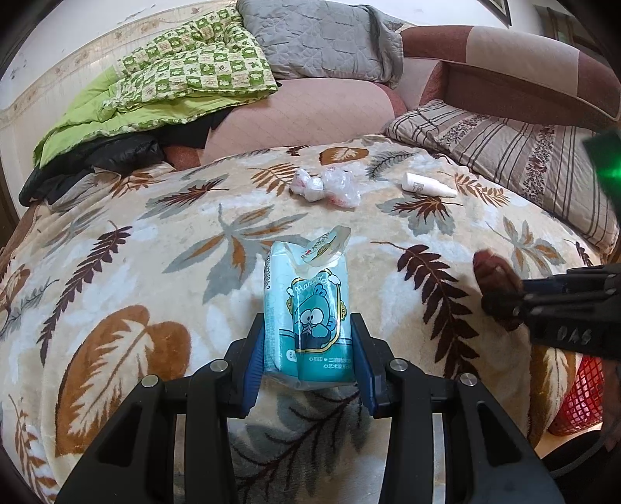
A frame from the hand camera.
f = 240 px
1. Which is closer to where the photo was taken from, the spot at (335, 83) or the teal tissue pack?
The teal tissue pack
2. Find the green checked quilt and give the pixel.
(187, 78)
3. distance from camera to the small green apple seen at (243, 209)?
I can't see the small green apple here.
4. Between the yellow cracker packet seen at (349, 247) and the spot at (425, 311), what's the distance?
No yellow cracker packet in view, so I can't say.
